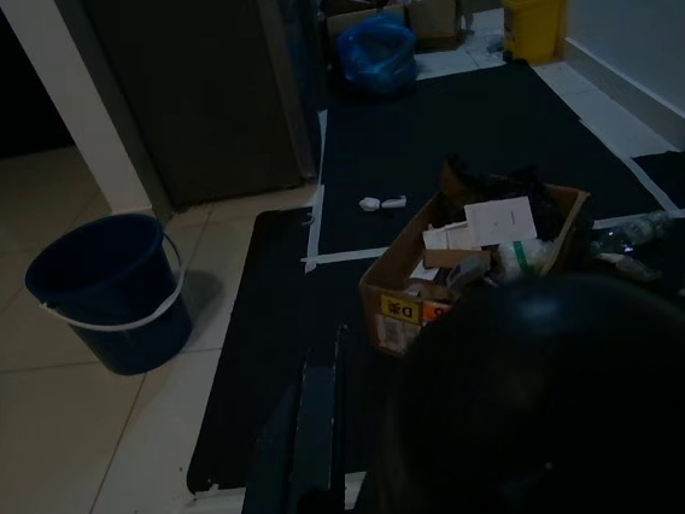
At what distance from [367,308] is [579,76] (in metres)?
1.623

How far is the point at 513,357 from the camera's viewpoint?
7.8cm

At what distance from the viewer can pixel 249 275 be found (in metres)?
1.324

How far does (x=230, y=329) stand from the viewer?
1170 millimetres

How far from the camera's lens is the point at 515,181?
1090mm

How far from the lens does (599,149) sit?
1538mm

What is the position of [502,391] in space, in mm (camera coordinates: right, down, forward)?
(25, 21, 77)

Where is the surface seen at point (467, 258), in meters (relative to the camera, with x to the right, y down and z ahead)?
(0.261, 0.004, 1.026)

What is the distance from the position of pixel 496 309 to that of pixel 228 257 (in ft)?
4.506

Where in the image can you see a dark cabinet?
[177,82]

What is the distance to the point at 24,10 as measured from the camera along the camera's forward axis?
46.41 inches

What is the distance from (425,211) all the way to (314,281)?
0.340m

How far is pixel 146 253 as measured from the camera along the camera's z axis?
1.014 m

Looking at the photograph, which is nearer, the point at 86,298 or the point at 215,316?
the point at 86,298

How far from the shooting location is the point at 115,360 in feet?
3.515

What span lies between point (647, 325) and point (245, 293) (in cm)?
122.7

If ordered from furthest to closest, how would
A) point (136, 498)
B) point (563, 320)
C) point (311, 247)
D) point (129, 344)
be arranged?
point (311, 247) → point (129, 344) → point (136, 498) → point (563, 320)

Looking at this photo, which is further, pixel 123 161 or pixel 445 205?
pixel 123 161
